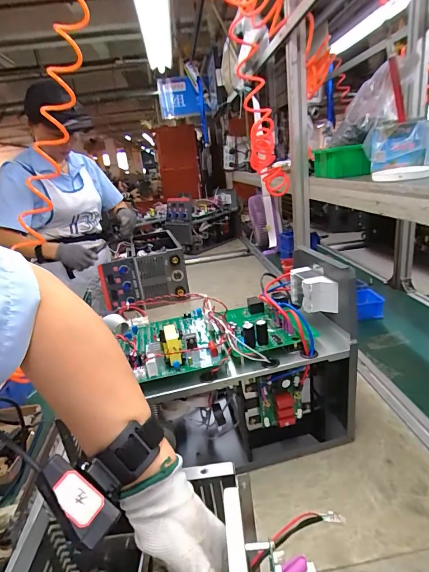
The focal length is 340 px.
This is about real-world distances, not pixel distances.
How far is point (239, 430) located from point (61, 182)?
3.557ft

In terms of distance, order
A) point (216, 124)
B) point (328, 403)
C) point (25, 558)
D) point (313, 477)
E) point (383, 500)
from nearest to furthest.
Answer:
point (25, 558) < point (383, 500) < point (313, 477) < point (328, 403) < point (216, 124)

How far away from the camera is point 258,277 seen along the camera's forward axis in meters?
1.420

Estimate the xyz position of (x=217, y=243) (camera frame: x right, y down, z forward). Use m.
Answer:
(0.020, -0.249, 1.958)

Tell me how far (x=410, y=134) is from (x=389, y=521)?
2.319 feet

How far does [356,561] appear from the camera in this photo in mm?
416

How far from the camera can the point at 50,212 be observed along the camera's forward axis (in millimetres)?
1218

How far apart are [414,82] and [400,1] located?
935mm

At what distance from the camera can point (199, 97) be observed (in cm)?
186.2

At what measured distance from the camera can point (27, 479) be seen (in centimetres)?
55.8

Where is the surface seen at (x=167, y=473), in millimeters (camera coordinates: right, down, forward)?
(-39, 155, 278)

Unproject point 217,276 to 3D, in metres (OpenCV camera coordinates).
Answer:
(0.015, -0.043, 1.505)

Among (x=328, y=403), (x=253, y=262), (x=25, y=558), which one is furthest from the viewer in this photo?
(x=253, y=262)

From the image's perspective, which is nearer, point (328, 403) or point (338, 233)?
point (328, 403)

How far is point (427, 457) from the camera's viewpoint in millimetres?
532

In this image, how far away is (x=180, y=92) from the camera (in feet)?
6.013

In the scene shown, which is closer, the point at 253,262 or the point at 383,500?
the point at 383,500

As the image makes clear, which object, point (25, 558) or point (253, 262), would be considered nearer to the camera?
point (25, 558)

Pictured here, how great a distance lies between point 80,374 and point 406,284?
1165mm

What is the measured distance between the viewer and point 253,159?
1081 mm

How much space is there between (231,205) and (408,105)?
0.985 meters

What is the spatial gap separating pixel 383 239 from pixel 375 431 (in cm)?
117.8

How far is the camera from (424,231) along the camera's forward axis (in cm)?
128.0
